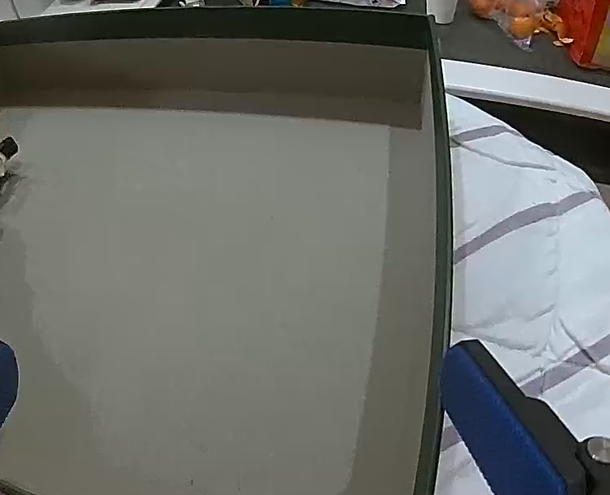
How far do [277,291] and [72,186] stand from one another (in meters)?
0.12

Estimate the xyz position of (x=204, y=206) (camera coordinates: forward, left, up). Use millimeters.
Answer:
(229, 46, 19)

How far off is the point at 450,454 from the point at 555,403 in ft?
0.15

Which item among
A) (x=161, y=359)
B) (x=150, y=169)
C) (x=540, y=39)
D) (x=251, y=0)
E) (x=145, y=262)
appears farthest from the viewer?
(x=251, y=0)

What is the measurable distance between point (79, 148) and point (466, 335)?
0.711 ft

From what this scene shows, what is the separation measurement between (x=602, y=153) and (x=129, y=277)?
2.850ft

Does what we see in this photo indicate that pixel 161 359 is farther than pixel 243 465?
Yes

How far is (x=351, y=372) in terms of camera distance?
18.2cm

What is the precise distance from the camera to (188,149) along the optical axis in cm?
25.0

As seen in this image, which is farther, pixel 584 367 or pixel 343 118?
pixel 343 118

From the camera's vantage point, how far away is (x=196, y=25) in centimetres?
24.1

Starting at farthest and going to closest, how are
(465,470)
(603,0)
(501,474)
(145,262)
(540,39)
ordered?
(540,39) > (603,0) > (145,262) > (465,470) > (501,474)

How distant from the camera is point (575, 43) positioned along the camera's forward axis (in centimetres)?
80.2

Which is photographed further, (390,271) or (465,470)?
(390,271)

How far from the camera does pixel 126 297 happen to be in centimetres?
20.1

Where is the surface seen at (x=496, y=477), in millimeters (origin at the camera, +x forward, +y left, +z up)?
(87, -38, -45)

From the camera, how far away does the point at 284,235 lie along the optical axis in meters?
0.22

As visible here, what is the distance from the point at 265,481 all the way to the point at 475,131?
0.20 metres

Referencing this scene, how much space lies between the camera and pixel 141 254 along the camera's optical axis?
0.702 ft

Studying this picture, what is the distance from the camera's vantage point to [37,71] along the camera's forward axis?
0.880 ft

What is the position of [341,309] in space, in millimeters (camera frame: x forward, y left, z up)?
(198, -15, -24)

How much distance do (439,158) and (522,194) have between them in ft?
0.24

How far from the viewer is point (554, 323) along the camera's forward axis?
188 mm
